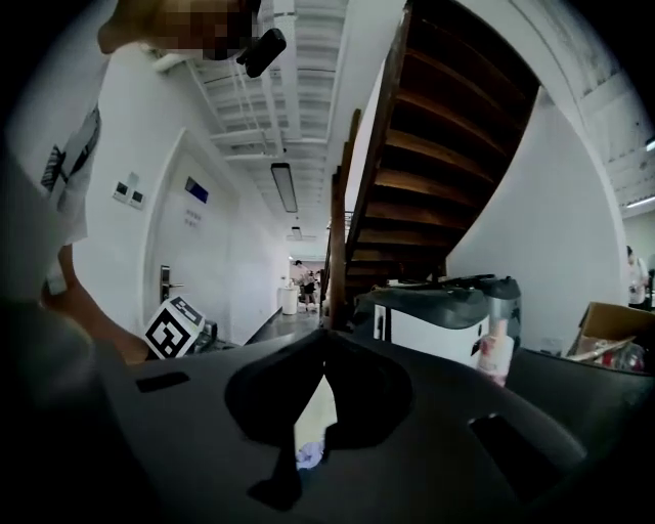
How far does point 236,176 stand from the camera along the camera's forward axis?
5.209 ft

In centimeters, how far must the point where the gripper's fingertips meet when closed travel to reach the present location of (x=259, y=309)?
284.9

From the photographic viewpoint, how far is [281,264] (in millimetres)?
4280

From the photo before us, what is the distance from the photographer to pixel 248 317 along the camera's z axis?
2043mm

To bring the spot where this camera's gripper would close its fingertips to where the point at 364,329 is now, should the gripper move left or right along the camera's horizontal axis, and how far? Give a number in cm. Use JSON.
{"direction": "right", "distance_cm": 20.3}

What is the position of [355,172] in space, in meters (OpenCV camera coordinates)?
(0.253, -0.772, 1.301)

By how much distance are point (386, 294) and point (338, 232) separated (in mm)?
1015

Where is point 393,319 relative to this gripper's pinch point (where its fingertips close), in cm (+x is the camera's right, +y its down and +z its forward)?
(27.7, 21.0, 47.2)

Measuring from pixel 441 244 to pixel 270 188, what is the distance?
2540 mm

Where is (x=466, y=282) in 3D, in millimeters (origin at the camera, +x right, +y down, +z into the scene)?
(576, 112, 509)

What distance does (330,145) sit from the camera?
1.246m

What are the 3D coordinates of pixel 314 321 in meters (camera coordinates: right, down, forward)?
(-0.306, 1.498, 3.322)

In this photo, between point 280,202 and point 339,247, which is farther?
point 280,202

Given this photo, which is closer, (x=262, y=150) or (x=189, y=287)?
(x=189, y=287)

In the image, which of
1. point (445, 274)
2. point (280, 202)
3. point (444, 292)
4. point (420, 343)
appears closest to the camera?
point (420, 343)

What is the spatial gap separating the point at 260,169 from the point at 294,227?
5.568 feet

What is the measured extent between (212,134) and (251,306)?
2258mm

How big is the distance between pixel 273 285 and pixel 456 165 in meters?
3.784

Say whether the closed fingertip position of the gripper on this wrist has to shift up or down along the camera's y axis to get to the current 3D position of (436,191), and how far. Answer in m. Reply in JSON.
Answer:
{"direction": "up", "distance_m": 0.554}

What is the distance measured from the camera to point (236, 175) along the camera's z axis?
1587 mm

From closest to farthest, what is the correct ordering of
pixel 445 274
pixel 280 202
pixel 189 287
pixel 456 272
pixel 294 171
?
1. pixel 189 287
2. pixel 456 272
3. pixel 445 274
4. pixel 294 171
5. pixel 280 202

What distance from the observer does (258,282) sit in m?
2.522

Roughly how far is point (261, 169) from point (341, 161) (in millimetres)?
1129

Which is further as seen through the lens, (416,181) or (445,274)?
(445,274)

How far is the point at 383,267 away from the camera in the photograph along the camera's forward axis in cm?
180.4

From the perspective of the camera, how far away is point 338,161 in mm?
1459

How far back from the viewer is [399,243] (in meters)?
1.386
